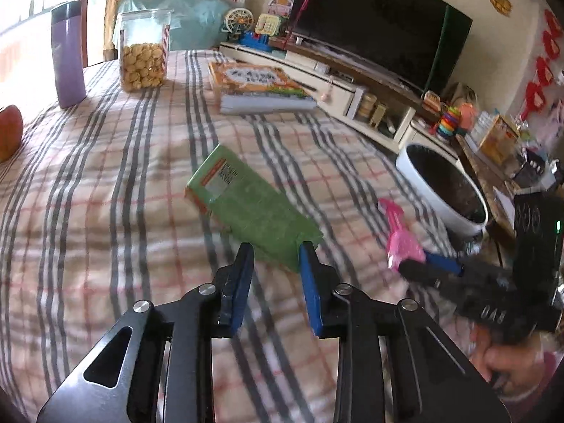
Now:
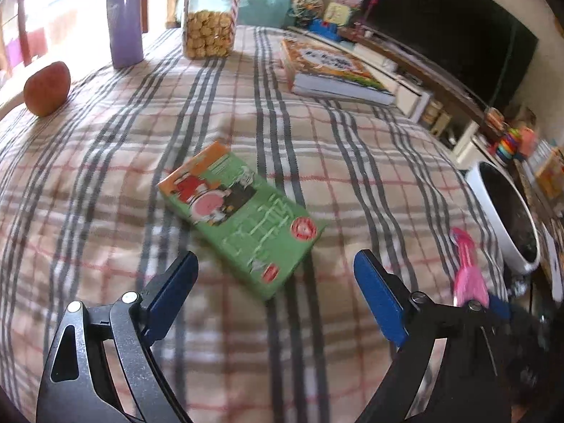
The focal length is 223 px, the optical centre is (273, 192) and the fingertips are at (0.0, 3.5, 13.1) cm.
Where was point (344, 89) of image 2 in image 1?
[268, 103]
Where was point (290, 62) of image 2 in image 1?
[217, 85]
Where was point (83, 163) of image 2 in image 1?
[49, 203]
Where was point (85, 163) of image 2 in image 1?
[51, 202]
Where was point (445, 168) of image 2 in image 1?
[370, 157]
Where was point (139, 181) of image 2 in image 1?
[99, 212]
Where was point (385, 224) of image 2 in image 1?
[311, 216]
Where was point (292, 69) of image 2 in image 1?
[219, 91]
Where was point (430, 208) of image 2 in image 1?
[357, 195]
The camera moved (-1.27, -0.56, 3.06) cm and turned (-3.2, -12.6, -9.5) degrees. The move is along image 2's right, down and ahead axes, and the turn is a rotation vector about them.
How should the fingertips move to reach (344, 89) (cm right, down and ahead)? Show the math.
Match in image 1: (268, 103)
Lens distortion: too large to triangulate
Estimated depth ≈ 26.4 cm
Right of the camera ≈ 9.5 cm
Down from the camera ≈ -13.8 cm
From the fingertips = (right, down, depth) − fingertips = (9.5, -13.8, 26.4) − (0.0, 3.5, 13.1) = (9.5, -17.3, 13.3) cm
Between the fingers? no
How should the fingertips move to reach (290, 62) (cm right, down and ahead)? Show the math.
Match in image 1: (217, 85)
Lens distortion: too large to triangulate
Estimated depth ≈ 27.0 cm
Right of the camera ≈ 2.3 cm
Down from the camera ≈ -18.0 cm
From the fingertips = (right, down, depth) − fingertips = (2.3, -18.0, 27.0) − (0.0, 3.5, 13.1) = (2.3, -21.5, 13.9) cm
Between the fingers? no
